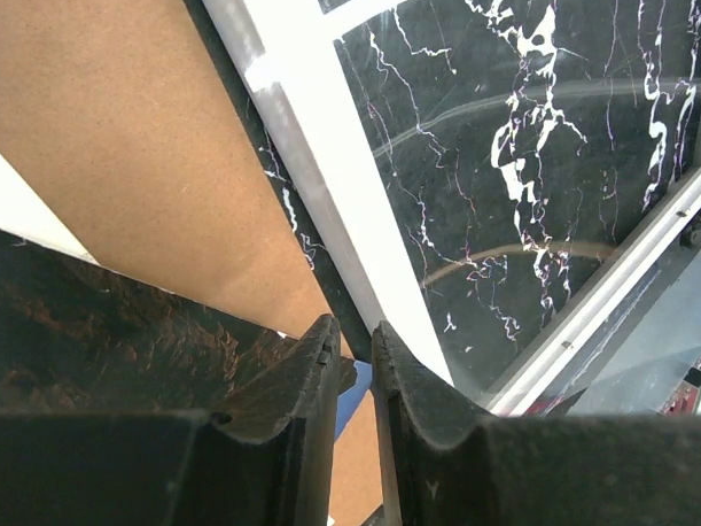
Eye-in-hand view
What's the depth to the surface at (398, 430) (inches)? ~2.8 inches
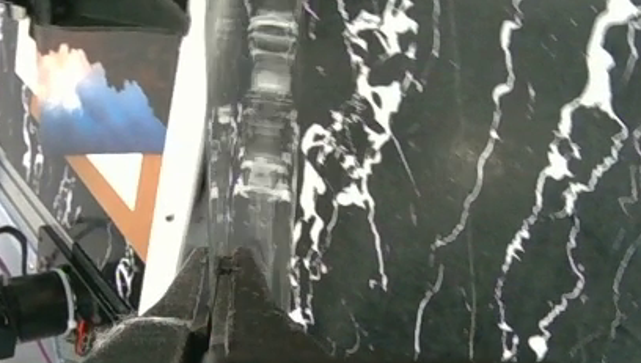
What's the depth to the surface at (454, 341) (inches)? ~11.8 inches
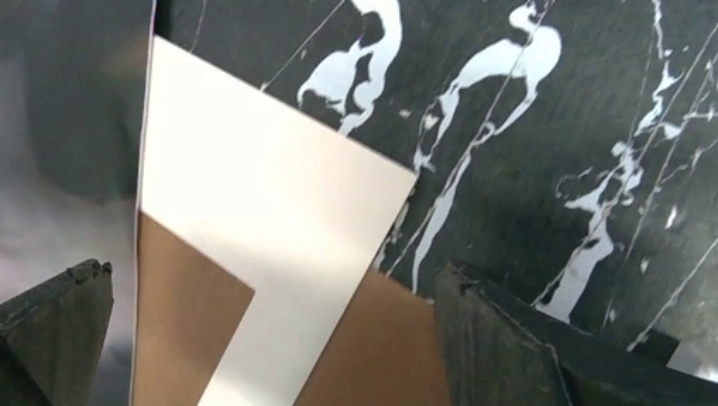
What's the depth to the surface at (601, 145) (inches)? ~5.8 inches
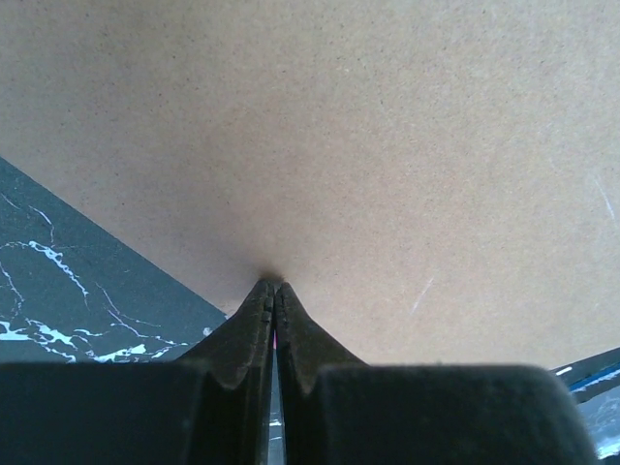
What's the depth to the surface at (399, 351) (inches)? ~8.1 inches
